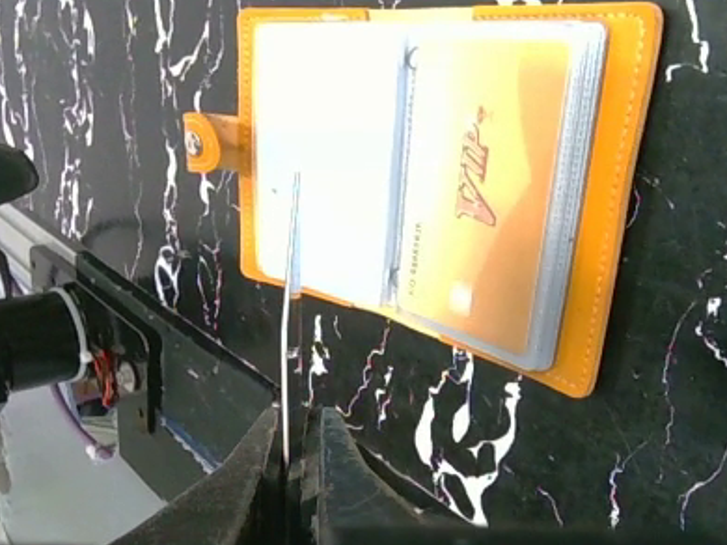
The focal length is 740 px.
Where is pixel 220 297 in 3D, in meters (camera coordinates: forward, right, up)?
(0.360, -0.070, -0.013)

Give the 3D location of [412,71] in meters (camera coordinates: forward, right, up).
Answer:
(0.231, 0.015, 0.061)

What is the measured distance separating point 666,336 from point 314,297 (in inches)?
5.89

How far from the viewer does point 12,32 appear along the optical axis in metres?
0.525

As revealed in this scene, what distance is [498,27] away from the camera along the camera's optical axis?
206mm

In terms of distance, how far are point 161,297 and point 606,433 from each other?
0.274 metres

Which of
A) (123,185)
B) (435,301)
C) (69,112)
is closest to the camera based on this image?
(435,301)

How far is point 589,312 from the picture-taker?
20.1 cm

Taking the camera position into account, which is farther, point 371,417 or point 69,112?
point 69,112

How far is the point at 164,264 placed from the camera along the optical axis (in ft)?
1.312

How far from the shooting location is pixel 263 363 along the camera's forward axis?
339 millimetres

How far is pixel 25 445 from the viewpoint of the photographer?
688 mm

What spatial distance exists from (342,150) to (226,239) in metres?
0.111

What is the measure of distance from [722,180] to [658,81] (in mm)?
29

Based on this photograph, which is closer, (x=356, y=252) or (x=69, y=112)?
(x=356, y=252)

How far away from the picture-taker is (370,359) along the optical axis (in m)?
0.282

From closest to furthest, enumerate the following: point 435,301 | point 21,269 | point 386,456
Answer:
point 435,301 < point 386,456 < point 21,269

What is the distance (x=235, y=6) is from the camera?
1.041ft

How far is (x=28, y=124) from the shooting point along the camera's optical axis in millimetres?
529

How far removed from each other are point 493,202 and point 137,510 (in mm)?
385

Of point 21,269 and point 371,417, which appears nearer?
point 371,417

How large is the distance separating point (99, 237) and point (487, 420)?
313 millimetres

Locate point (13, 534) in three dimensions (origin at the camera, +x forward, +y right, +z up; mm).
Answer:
(783, -393, -293)
